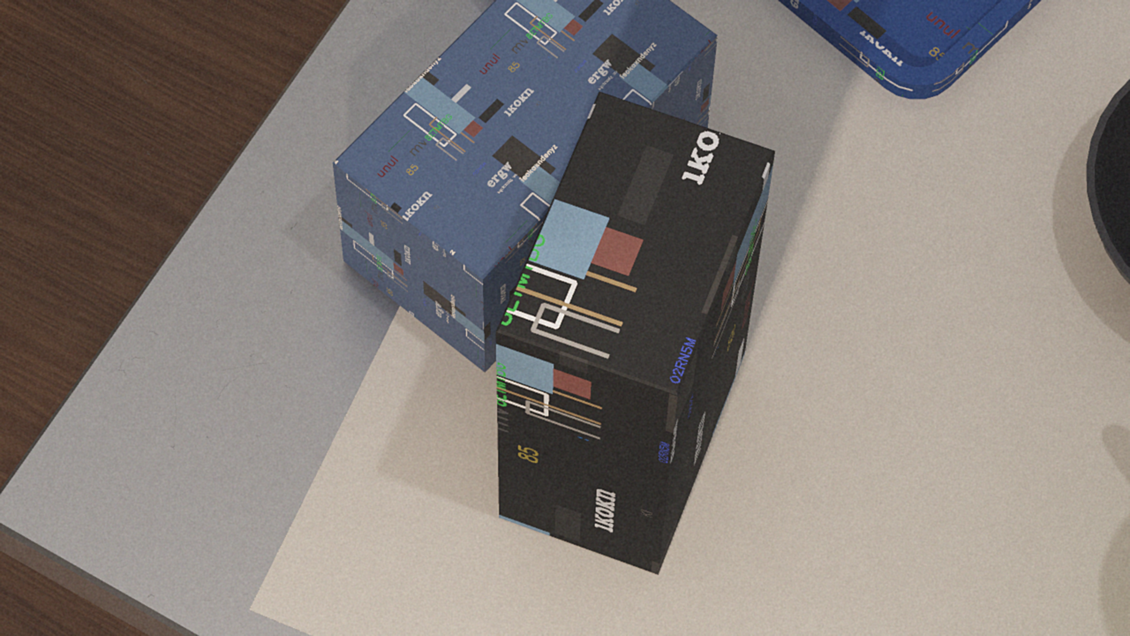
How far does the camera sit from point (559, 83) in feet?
3.740

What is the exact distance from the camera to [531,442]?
1.081 meters

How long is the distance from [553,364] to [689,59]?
6.78 inches

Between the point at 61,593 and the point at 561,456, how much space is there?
100.4 centimetres

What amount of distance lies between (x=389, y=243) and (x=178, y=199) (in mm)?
1020

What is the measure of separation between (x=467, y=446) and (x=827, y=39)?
0.711ft

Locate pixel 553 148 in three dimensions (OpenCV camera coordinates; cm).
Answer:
(-0.4, -5.9, 112.9)

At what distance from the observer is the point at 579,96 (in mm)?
1138

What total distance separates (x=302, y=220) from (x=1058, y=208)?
0.282 metres

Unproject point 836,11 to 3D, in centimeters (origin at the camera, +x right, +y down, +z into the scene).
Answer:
(10.3, -11.7, 123.3)

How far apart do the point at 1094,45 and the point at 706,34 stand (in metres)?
0.178

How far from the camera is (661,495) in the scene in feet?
3.541

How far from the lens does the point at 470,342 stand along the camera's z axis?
45.83 inches

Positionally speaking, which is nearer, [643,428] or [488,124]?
[643,428]

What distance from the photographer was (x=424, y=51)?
4.056ft

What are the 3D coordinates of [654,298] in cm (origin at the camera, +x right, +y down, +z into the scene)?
(2.8, -0.6, 101.7)

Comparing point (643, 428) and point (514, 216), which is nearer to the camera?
point (643, 428)

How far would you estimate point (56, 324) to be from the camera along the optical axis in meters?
2.106

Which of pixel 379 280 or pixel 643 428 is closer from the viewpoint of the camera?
pixel 643 428

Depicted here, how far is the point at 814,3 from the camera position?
1.234 meters

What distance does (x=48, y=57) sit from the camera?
7.188ft
